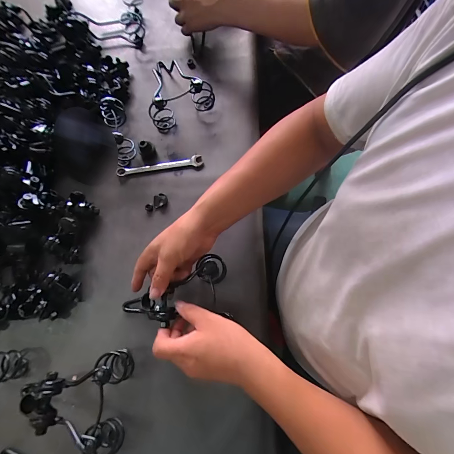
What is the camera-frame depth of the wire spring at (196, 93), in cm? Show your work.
Edge pixels: (162, 61), (162, 133)
True size parallel to the image plane ≈ 14.3 cm
Size in pixels = 133 − 61 = 72 px
Focal length ≈ 270 px
Depth = focal length × true size / size in pixels = 270 × 14.3 / 72 = 53.6 cm
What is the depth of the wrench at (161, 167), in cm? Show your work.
Edge pixels: (116, 170), (203, 161)
True size parallel to the image plane ≈ 16.9 cm
Size in pixels = √((203 − 116)² + (170 − 161)²) = 87 px
Depth = focal length × true size / size in pixels = 270 × 16.9 / 87 = 52.4 cm
